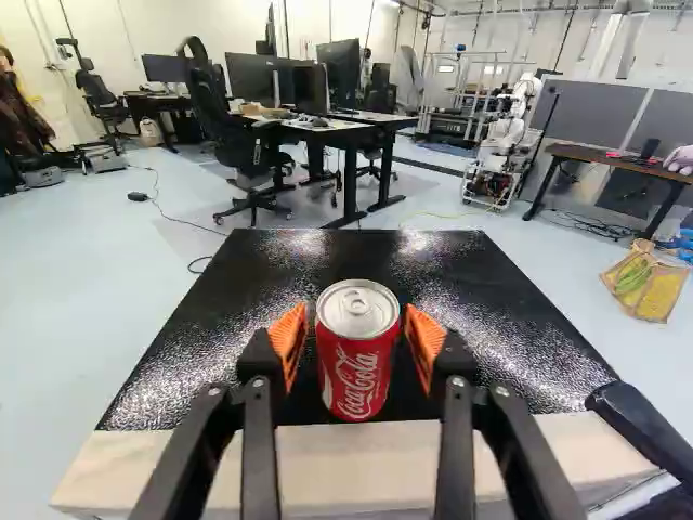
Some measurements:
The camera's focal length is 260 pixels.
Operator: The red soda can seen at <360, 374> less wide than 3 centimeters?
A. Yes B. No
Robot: B
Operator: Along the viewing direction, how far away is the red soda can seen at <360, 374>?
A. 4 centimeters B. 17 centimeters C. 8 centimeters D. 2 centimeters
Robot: B
